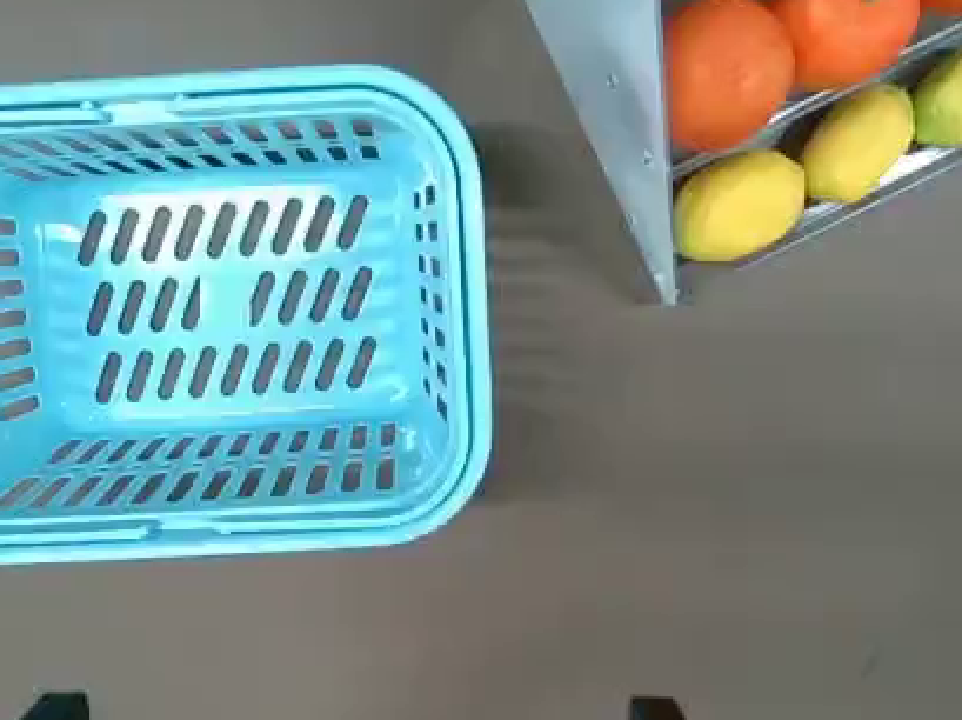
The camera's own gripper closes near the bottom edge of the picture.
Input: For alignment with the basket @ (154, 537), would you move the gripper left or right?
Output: I'm going with left.
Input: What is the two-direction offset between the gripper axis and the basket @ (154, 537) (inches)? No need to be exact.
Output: Move 5 in left and 2 in down.
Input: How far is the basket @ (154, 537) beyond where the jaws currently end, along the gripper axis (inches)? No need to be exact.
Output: Roughly 12 in.
